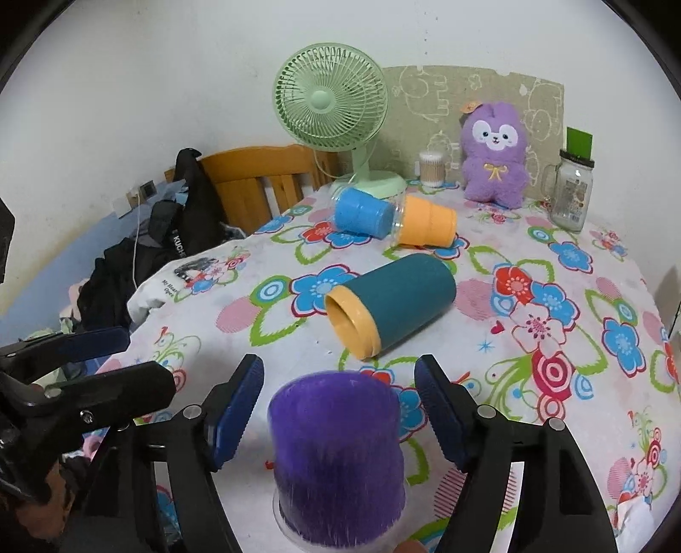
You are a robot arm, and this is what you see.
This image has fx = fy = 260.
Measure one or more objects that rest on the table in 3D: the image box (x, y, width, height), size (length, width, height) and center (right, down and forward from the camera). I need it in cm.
- teal cylindrical container: [325, 254, 131, 105]; [10.2, 6.8, 5.7]; [4.7, 2.3, 22.7] cm

